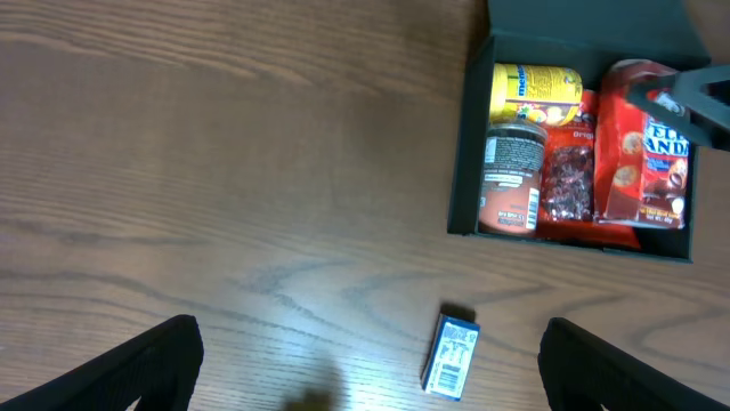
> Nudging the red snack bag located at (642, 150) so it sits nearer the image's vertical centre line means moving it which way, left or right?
left
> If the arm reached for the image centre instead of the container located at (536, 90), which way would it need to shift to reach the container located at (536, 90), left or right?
right
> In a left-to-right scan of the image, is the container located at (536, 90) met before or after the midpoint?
after
